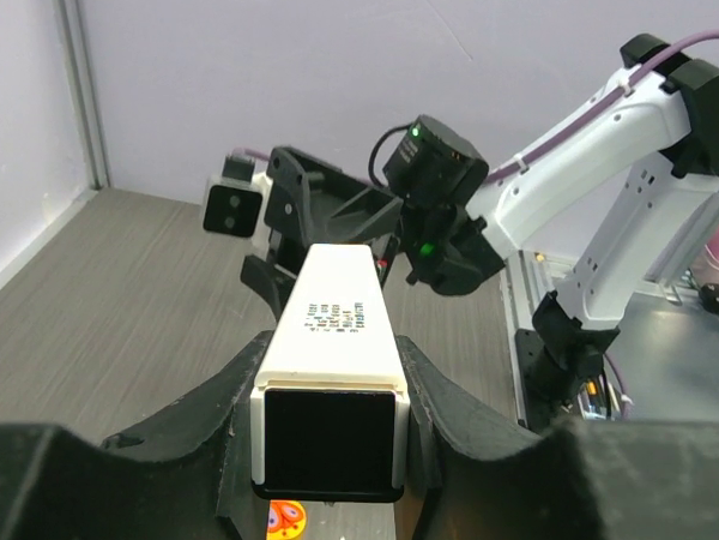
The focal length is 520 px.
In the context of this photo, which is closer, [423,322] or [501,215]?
[501,215]

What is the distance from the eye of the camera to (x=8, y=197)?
71.8 centimetres

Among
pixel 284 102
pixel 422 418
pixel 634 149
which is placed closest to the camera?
pixel 422 418

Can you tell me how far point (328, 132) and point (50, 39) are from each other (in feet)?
1.417

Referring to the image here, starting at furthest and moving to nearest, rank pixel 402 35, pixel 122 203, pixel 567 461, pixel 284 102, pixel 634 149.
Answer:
pixel 122 203
pixel 284 102
pixel 402 35
pixel 634 149
pixel 567 461

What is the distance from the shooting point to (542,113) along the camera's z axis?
776 mm

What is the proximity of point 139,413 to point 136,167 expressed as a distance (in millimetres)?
506

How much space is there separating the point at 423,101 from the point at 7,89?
581 millimetres

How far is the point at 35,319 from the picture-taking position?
2.146ft

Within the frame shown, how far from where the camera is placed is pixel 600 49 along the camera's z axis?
0.718m

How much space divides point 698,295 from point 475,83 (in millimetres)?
536

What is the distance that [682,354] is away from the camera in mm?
785

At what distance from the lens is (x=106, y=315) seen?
678mm

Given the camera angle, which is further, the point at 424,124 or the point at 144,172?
the point at 144,172

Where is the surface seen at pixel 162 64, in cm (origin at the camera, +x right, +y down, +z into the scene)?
(-30.8, -32.0, 79.7)

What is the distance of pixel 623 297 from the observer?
1.829 feet

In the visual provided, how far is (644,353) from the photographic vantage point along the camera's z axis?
773 mm

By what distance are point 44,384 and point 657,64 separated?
691mm

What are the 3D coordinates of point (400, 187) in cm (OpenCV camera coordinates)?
(3.2, -6.3, 40.3)

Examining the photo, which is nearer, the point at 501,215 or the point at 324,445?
the point at 324,445

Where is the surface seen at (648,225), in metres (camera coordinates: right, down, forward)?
(0.274, -0.043, 0.500)

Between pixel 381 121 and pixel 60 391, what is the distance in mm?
578

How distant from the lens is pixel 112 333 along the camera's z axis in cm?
65.7
